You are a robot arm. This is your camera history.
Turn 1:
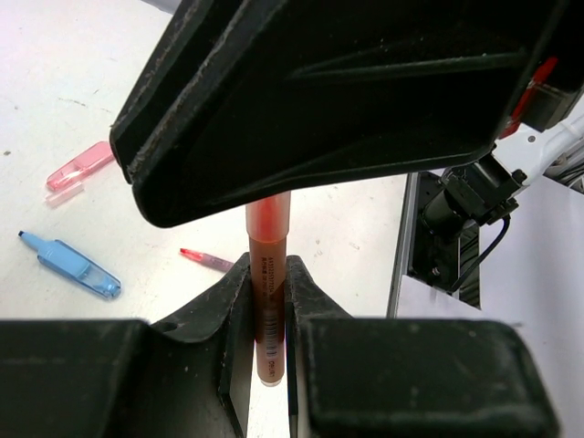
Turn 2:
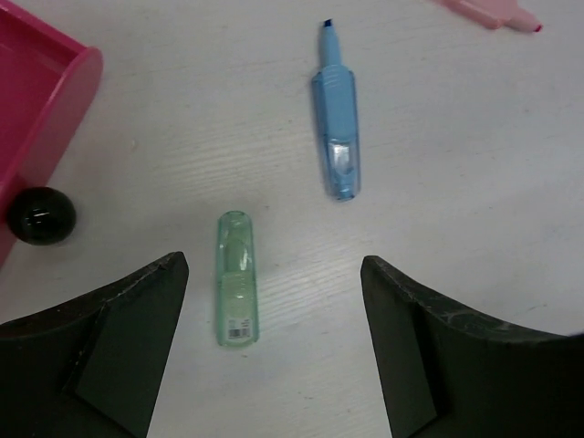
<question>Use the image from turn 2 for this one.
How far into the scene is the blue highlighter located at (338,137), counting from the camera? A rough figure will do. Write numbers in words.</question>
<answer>Twenty-three centimetres.</answer>
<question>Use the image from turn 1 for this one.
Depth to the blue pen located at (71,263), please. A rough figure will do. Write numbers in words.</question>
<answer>Thirty-five centimetres.</answer>
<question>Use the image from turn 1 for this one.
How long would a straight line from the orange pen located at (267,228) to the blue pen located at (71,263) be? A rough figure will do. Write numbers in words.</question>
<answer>Thirty-two centimetres.</answer>
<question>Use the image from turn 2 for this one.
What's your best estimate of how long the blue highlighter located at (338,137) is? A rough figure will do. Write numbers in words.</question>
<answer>Twelve centimetres.</answer>
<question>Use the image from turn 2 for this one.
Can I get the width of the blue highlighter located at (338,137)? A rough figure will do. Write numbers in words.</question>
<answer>Three centimetres.</answer>
